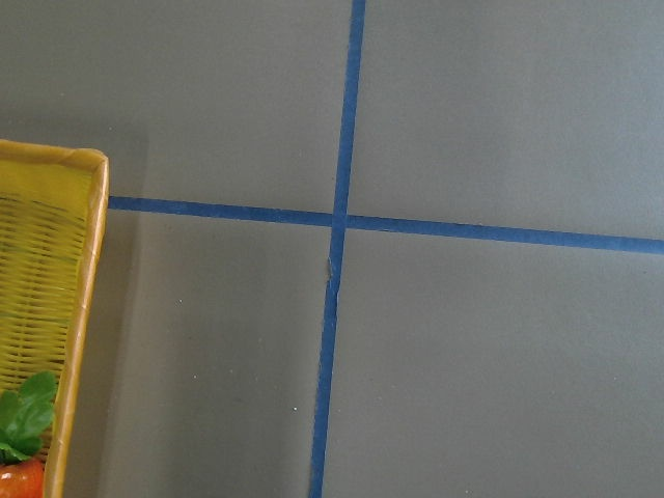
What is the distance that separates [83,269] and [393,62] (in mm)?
260

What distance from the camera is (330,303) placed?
355mm

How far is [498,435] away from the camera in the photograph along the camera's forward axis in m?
0.347

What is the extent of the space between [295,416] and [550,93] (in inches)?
12.00

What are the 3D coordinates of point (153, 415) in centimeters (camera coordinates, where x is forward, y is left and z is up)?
(35.3, 13.2, -12.4)

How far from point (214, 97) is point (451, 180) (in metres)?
0.190

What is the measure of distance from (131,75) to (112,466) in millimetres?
293

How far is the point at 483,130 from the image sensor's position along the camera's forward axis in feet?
1.173

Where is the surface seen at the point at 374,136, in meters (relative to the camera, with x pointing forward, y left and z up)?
(0.360, -0.031, 0.083)

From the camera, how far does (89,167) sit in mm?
299

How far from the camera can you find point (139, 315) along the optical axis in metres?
0.356

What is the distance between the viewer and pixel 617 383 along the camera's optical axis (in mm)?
347

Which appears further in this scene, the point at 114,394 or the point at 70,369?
the point at 114,394

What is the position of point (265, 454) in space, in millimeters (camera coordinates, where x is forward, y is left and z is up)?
(351, 50, -152)

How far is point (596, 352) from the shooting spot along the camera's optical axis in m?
0.349

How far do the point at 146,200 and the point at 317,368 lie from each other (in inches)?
7.07

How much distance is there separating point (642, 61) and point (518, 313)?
0.689 feet

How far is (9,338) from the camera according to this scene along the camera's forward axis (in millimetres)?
351

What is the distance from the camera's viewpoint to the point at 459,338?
1.153 ft

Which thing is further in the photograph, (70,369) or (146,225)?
(146,225)
